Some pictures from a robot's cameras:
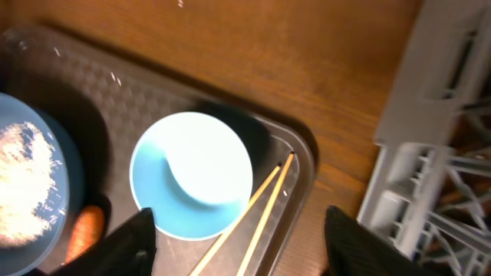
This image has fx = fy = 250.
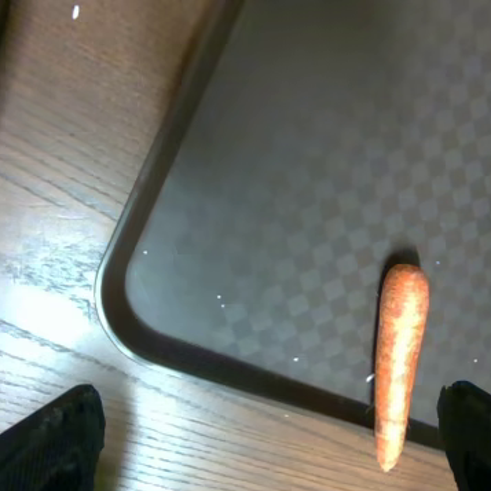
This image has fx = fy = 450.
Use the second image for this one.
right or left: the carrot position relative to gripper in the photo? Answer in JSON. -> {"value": "right"}
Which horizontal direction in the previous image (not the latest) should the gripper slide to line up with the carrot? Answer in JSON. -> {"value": "left"}
